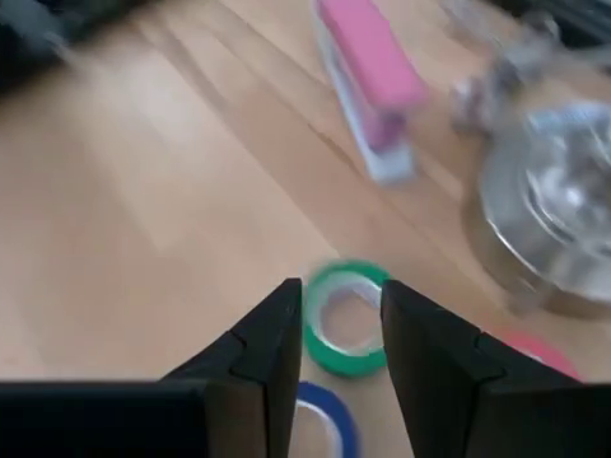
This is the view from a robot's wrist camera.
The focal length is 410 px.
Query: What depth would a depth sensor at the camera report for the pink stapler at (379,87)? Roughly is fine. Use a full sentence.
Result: The pink stapler at (379,87) is at a depth of 224 mm.
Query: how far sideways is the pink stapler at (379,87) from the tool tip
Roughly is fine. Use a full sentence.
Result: The TCP must translate sideways to align with the pink stapler at (379,87), by 29 mm right.
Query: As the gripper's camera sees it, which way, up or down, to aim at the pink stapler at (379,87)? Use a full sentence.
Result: For the fingers to point right at the pink stapler at (379,87), the wrist-cam view says move up.
